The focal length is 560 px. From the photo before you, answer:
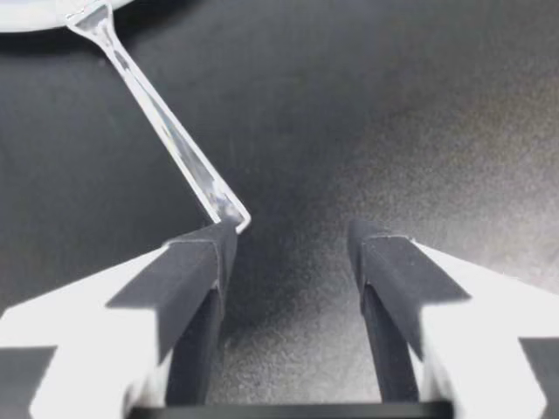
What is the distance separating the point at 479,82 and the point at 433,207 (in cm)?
7.1

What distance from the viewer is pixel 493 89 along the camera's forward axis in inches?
11.29

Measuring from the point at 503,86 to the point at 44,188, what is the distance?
0.774 ft

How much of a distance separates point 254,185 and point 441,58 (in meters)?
0.117

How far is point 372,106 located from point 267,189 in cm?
6.8

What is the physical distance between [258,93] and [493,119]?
12.0 centimetres

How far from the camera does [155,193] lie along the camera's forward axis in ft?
0.894

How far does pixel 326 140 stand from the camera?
0.280 m

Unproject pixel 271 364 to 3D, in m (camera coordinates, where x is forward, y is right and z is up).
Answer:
(0.262, -0.012, -0.074)

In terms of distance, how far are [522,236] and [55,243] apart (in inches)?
8.95

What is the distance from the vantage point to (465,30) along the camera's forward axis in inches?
11.47

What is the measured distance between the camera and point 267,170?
0.906 ft

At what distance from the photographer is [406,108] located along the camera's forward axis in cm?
28.4

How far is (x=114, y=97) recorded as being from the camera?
0.280m

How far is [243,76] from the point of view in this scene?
0.284 meters

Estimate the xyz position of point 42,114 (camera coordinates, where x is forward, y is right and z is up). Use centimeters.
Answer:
(27.7, -12.7, 4.6)

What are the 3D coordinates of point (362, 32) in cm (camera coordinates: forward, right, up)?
(29.0, 3.4, 9.1)

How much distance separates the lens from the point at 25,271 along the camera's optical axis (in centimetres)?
26.5
